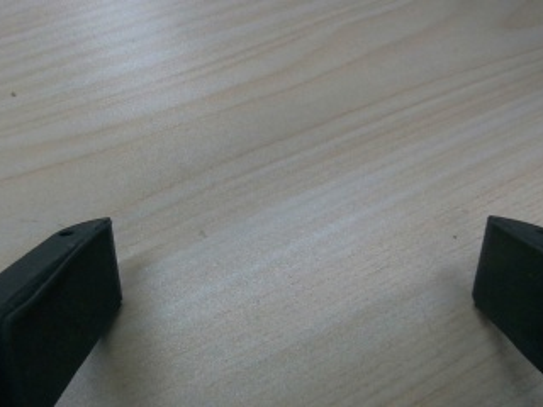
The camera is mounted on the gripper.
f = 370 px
depth check: point [126, 60] vs point [353, 314], which is farther
Answer in a sentence.
The more distant is point [126, 60].
Quick one: depth of point [518, 170]? I need it in millimetres. No need to be exact. Answer in a sentence.
It's about 141 mm away.
Estimate depth: point [61, 185]. I need it in millimetres. No need to be exact. Answer in a sentence.
It's 133 mm away.
